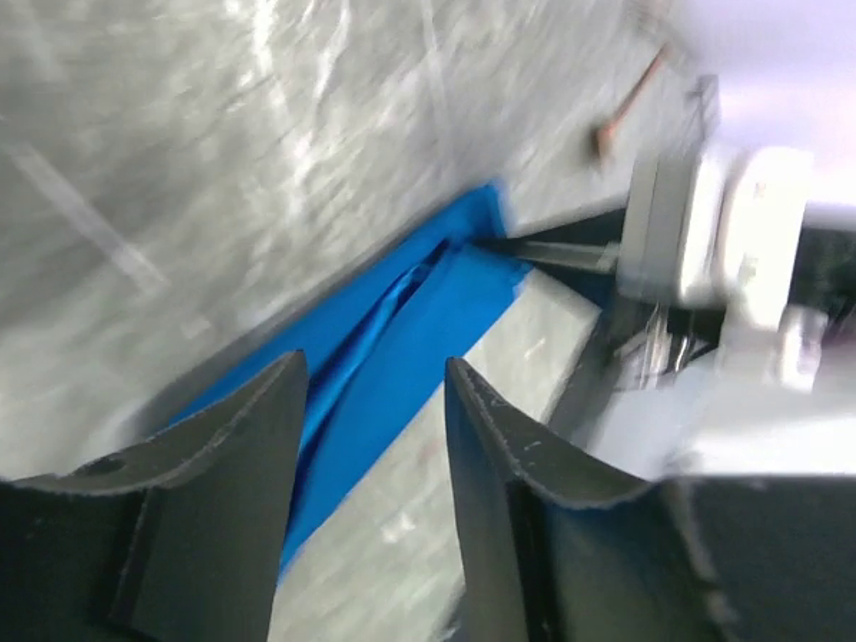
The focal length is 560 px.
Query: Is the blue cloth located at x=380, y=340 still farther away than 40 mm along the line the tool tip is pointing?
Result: Yes.
